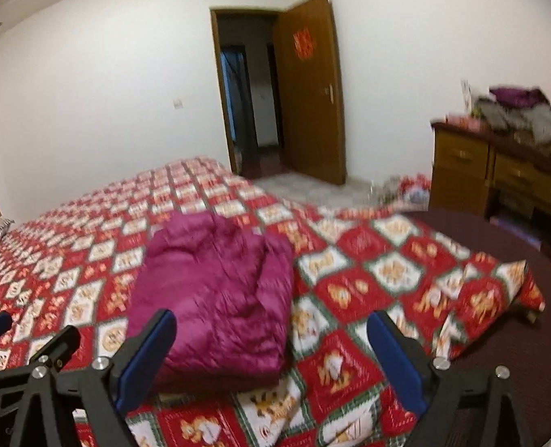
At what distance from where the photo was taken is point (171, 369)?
211 mm

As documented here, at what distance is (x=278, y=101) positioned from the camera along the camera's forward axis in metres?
4.033

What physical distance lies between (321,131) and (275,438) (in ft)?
8.323

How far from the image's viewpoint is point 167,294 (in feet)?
0.958

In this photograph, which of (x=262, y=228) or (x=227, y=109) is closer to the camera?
(x=262, y=228)

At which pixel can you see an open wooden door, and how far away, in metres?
(309, 87), 2.260 metres

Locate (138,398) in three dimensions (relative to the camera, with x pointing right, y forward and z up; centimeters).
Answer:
(-5.0, 6.4, -6.3)

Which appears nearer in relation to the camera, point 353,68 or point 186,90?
point 353,68

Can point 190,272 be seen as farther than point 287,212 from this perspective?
No

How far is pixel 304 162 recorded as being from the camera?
9.314ft

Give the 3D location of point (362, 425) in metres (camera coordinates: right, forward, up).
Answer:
(0.086, 0.168, -0.190)

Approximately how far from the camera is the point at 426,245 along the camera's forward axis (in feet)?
1.305

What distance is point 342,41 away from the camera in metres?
1.743

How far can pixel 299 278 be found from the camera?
0.393 meters

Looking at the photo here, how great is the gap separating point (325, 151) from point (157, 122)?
168.2 centimetres

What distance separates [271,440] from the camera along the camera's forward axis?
188 millimetres

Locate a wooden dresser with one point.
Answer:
(511,177)

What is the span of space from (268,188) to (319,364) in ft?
8.276

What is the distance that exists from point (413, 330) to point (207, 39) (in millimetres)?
2730
